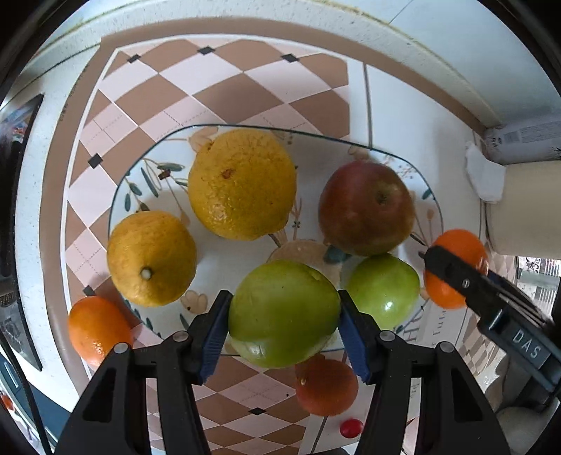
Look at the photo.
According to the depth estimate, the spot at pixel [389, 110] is 17.3 cm from the camera.
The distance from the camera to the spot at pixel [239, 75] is 14.4 cm.
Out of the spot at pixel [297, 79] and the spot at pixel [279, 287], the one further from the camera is the spot at pixel [297, 79].
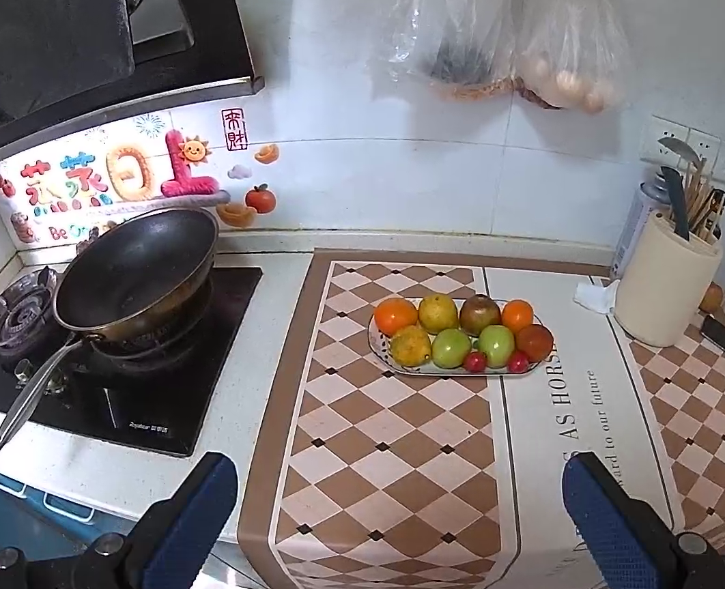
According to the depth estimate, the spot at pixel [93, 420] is 52.8 cm from the camera.
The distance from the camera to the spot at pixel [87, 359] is 62.2 cm.
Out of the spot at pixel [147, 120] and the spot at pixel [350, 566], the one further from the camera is the spot at pixel [147, 120].
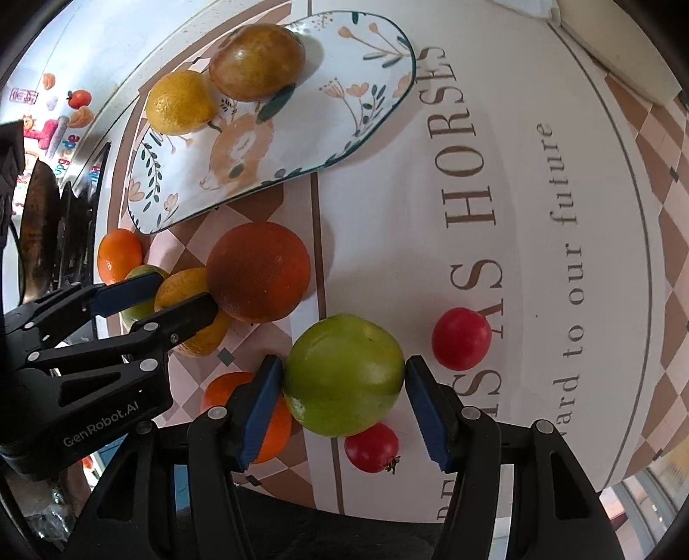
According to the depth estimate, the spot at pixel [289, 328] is 16.1 cm from the camera.
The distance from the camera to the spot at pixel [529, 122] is 10.5 cm.
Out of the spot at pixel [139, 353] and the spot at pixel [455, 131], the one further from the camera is the spot at pixel [455, 131].
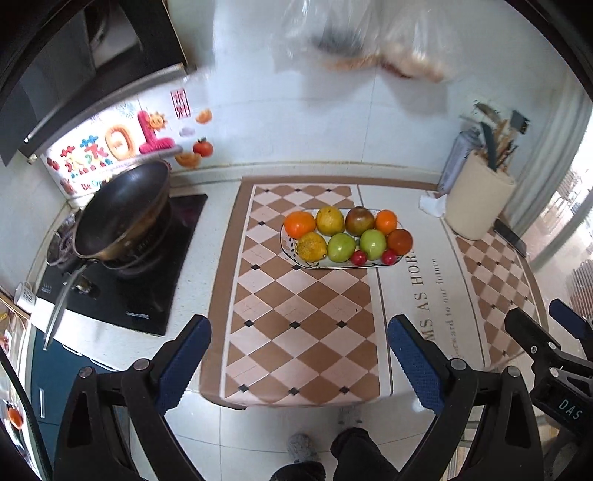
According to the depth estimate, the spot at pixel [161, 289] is 41.6 cm from the camera.
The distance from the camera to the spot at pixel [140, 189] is 47.7 cm.
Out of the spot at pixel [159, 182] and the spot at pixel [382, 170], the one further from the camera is the spot at pixel [382, 170].
